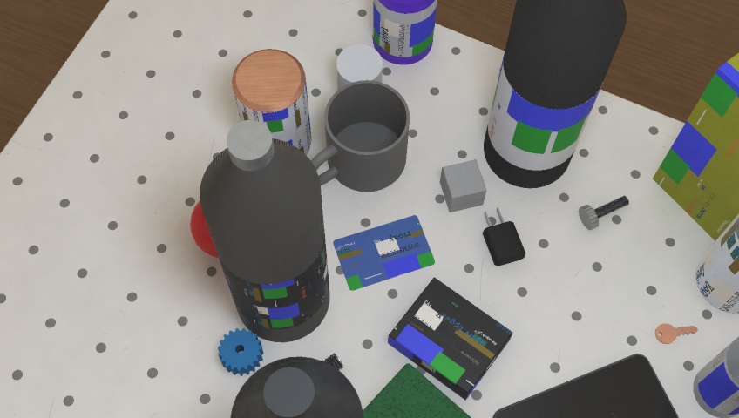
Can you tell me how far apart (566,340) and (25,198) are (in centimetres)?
53.5

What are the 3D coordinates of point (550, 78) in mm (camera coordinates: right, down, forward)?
(145, -105, 817)

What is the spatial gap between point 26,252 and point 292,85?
1.003 feet

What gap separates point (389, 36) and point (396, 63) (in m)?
0.046

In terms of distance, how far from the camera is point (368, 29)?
107.4cm

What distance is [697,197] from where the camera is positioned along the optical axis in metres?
0.956

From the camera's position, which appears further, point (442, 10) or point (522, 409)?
point (442, 10)

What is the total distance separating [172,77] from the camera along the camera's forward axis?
1.048 metres

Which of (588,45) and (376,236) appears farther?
(376,236)

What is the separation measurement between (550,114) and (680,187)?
0.614 feet

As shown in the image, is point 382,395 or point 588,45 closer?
point 588,45

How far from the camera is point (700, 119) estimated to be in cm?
87.9

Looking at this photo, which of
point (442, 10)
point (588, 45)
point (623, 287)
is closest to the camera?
point (588, 45)

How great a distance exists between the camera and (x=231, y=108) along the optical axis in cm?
103.3

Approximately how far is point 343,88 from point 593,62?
0.254 metres

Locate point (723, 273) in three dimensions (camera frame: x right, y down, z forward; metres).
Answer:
(0.312, 0.057, 0.895)

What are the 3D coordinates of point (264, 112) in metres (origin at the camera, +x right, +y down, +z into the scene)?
(-0.093, -0.085, 0.898)

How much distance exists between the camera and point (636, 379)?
2.992 feet

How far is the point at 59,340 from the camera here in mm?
932

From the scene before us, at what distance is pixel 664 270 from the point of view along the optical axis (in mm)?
964

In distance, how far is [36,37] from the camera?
189.4cm

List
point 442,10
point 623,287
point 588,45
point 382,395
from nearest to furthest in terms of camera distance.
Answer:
point 588,45 < point 382,395 < point 623,287 < point 442,10

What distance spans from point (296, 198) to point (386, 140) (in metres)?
0.316
